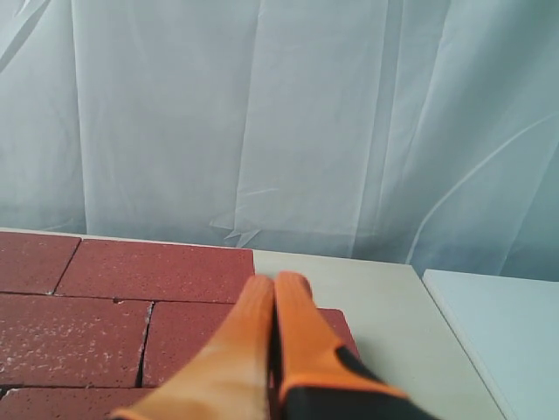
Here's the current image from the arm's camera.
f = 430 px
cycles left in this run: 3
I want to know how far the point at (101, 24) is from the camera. The camera is separated from the point at (101, 24) by 23.5 inches.
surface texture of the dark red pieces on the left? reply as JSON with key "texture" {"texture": "rough, speckled"}
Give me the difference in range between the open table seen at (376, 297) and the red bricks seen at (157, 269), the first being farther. Taking the red bricks seen at (157, 269) as the reference, the open table seen at (376, 297) is farther away by 4.4 inches.
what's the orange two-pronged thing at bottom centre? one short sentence It looks like the gripper's fingers.
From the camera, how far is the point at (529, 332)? From the viewpoint of this photo, the point at (529, 332) is 25.3 inches away.
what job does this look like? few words laying bricks in rows
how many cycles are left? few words 3 cycles
